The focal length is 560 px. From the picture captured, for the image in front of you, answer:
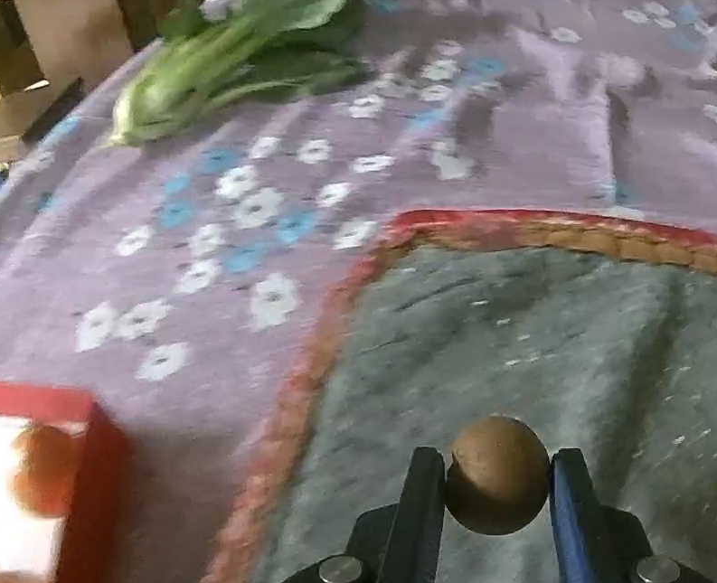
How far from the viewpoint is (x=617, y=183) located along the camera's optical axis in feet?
0.786

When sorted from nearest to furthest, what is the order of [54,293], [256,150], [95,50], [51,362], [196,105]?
1. [51,362]
2. [54,293]
3. [256,150]
4. [196,105]
5. [95,50]

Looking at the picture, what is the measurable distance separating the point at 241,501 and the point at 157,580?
0.137ft

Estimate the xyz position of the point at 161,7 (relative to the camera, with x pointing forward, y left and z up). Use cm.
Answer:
(128.6, 56.4, 74.4)

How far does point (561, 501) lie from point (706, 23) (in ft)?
1.489

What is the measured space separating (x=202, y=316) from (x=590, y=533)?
18.9 cm

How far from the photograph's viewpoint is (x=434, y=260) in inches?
8.51

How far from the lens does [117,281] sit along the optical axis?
0.261 metres

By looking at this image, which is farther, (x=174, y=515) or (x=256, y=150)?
(x=256, y=150)

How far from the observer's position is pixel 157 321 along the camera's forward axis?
23.8cm

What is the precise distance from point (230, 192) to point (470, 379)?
6.59 inches

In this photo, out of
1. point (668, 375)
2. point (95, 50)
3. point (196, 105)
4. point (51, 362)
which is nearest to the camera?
point (668, 375)

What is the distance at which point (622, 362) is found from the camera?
0.564 feet

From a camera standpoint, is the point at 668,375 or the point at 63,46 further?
the point at 63,46

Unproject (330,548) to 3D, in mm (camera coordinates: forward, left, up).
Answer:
(155, 11, -76)

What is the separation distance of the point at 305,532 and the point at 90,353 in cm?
13.8

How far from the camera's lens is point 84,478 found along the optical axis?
167 millimetres

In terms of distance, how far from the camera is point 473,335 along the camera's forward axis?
7.67 inches

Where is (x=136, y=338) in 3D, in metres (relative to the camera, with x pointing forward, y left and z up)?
(0.234, 0.100, -0.019)

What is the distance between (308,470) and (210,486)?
38 mm

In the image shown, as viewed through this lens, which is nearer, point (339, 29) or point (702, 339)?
point (702, 339)

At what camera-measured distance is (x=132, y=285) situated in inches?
10.07

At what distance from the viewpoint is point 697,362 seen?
0.169m
